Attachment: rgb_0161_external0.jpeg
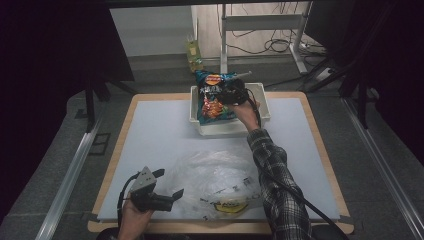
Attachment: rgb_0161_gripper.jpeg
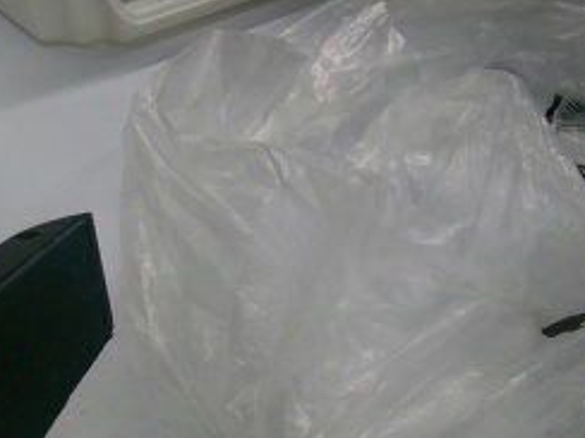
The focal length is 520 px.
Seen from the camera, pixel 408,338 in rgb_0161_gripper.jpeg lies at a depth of 17.7 centimetres.
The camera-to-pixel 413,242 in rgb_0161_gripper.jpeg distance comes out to 20.2 centimetres.
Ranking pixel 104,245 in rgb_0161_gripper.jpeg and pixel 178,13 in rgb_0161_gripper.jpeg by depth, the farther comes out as pixel 178,13 in rgb_0161_gripper.jpeg.
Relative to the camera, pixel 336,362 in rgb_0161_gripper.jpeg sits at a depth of 16.8 centimetres.
